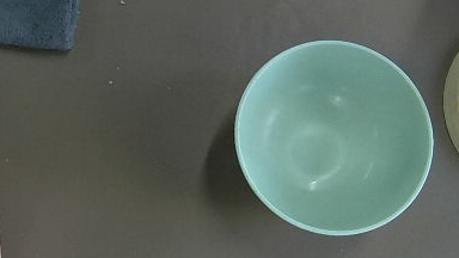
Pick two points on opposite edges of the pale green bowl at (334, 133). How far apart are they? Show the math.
True size ≈ 13.3 cm
Edge pixels: (289, 48), (378, 226)
Apparent size = sqrt((378 - 289)^2 + (226 - 48)^2) = 199 px
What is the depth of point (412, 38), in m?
0.45
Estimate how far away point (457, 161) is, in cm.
42.8
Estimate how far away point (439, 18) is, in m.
0.45
